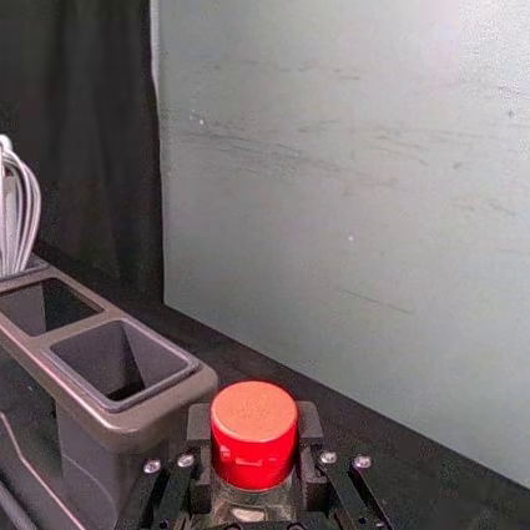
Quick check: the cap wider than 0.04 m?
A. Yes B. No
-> B
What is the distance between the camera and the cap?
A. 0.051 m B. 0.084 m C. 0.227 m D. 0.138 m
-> D
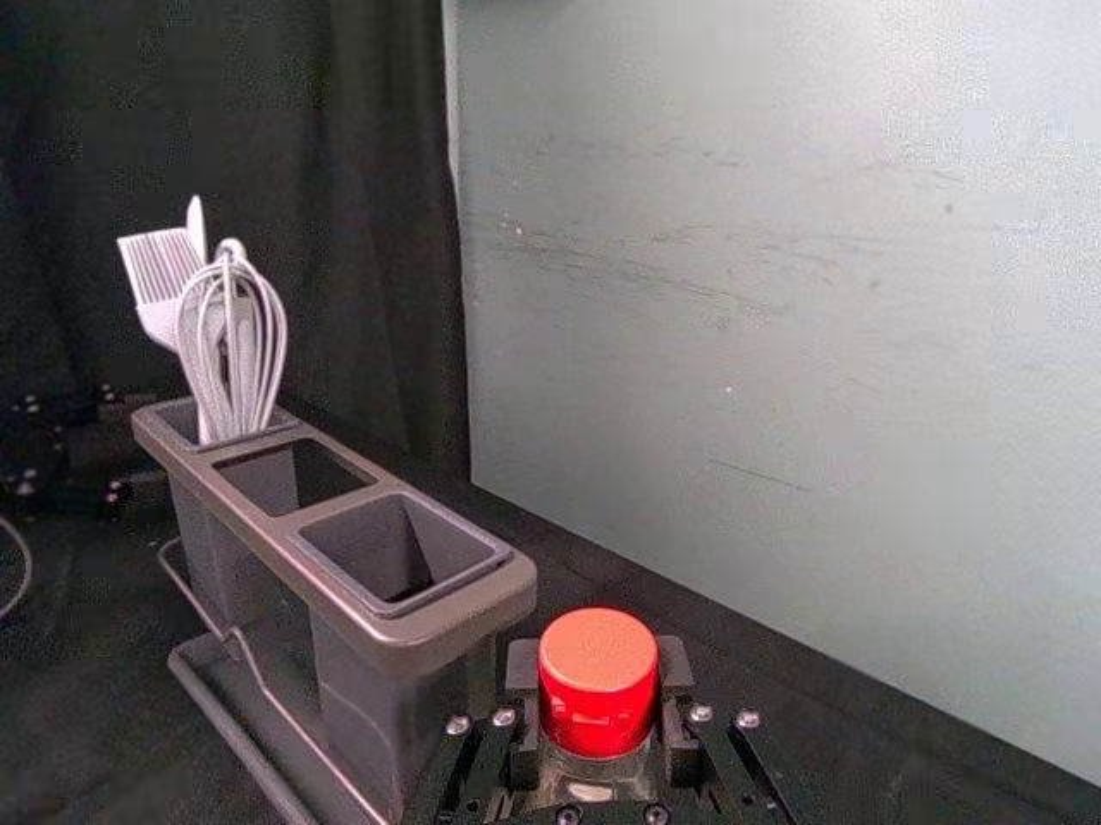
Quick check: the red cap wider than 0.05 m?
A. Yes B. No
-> B
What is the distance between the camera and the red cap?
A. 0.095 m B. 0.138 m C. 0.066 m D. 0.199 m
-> B
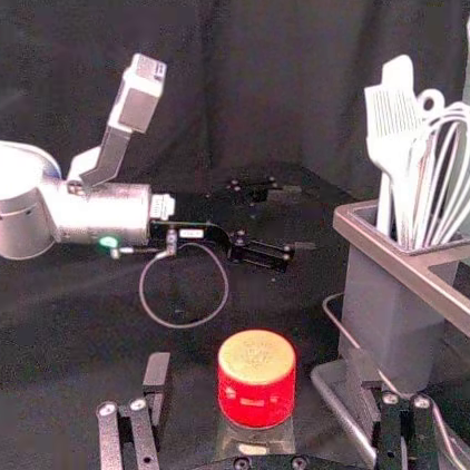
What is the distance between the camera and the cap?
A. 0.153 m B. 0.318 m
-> A
